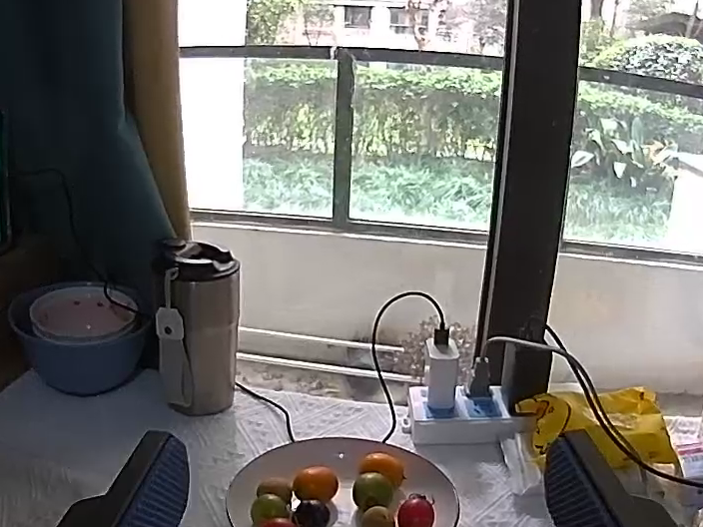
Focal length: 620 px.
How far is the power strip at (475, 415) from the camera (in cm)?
60.9
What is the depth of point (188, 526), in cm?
44.6
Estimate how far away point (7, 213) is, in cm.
62.3
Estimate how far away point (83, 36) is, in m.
0.497
